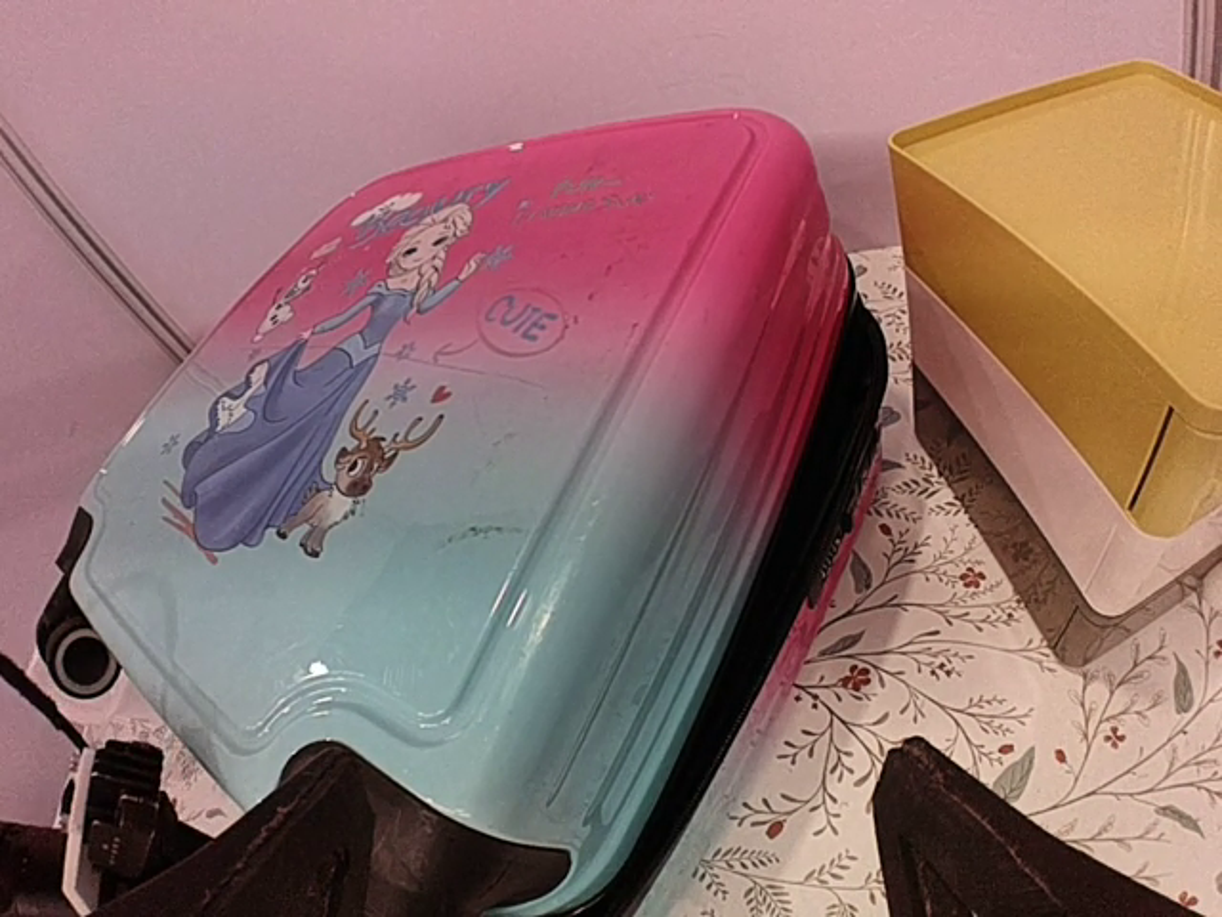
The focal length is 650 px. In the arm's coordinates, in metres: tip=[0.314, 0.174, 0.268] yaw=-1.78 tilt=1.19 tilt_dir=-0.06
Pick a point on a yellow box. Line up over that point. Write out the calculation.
Yellow box: pixel (1062, 201)
Going straight down, the gripper lands at: (808, 870)
Error right in the picture ≈ 0.170 m
Error up in the picture ≈ 0.181 m
Picture right, in the arm's axes = (cos(yaw), sin(yaw)) = (cos(-1.78), sin(-1.78)) = (-0.208, -0.978)
Picture up, in the arm's axes = (-sin(yaw), cos(yaw)) = (0.978, -0.208)
Move = error right * picture right + error up * picture up = 0.170 * (-0.208, -0.978) + 0.181 * (0.978, -0.208) = (0.142, -0.204) m
Target = tip + move = (0.314, 0.174) + (0.142, -0.204) = (0.456, -0.030) m
Distance to move = sqrt(0.142^2 + (-0.204)^2) = 0.249 m
Lined up to begin with (within 0.02 m)? 0.249 >= 0.02, so no
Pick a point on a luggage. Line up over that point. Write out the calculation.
Luggage: pixel (485, 507)
Going straight down, the gripper lands at: (808, 870)
Error right in the picture ≈ -0.057 m
Error up in the picture ≈ 0.097 m
Picture right, in the arm's axes = (cos(yaw), sin(yaw)) = (cos(-1.78), sin(-1.78)) = (-0.208, -0.978)
Picture up, in the arm's axes = (-sin(yaw), cos(yaw)) = (0.978, -0.208)
Move = error right * picture right + error up * picture up = -0.057 * (-0.208, -0.978) + 0.097 * (0.978, -0.208) = (0.107, 0.036) m
Target = tip + move = (0.314, 0.174) + (0.107, 0.036) = (0.421, 0.210) m
Distance to move = sqrt(0.107^2 + 0.036^2) = 0.113 m
Lined up to begin with (within 0.02 m)? 0.113 >= 0.02, so no
